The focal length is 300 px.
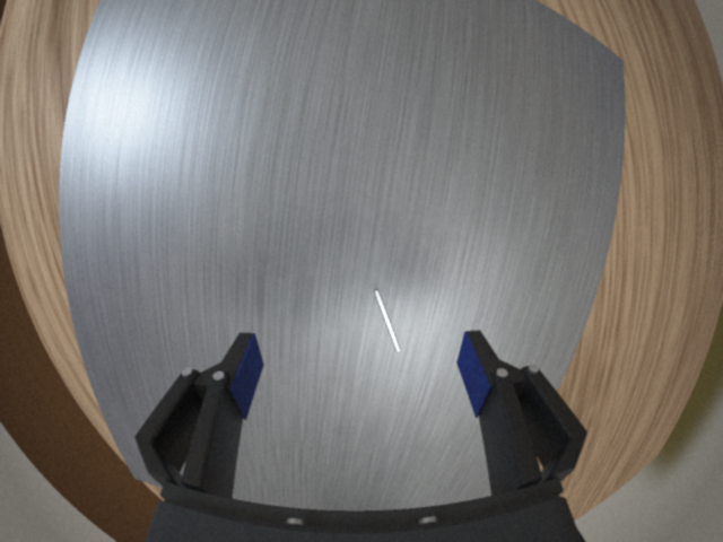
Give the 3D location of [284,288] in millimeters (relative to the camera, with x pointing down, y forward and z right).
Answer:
(10, 166, -44)

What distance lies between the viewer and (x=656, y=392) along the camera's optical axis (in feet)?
0.921

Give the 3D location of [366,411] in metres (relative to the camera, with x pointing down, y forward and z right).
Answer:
(0.102, 0.198, 0.004)

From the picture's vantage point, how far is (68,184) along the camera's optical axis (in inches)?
5.01

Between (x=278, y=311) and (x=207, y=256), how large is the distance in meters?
0.053

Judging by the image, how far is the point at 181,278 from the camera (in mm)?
157

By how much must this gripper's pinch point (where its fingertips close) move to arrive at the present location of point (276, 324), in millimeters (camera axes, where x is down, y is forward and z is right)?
(-5, 38, -51)

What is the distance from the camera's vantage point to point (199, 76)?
0.409 feet

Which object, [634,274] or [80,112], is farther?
[634,274]

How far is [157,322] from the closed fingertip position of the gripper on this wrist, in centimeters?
13.8

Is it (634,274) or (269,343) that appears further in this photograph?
(634,274)

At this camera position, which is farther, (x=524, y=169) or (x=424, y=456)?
(x=424, y=456)

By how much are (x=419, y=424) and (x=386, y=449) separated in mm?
38

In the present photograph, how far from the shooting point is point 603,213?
0.576 feet

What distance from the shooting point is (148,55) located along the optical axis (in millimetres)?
114

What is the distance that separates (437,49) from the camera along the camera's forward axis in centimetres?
13.4

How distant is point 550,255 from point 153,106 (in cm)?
27.6

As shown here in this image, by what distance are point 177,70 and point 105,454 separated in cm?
259.5

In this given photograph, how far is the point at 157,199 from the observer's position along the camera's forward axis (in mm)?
142

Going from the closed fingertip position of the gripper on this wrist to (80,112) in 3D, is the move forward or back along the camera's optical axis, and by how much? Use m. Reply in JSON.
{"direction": "back", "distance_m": 0.019}

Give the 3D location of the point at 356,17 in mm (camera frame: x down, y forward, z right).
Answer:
(-144, 125, -3)

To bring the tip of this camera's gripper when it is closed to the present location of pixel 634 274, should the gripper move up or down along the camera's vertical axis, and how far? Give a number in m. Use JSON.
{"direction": "up", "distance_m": 0.033}

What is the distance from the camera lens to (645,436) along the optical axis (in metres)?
0.332

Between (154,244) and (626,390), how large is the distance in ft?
1.673

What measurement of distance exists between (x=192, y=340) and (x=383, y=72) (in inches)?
7.86
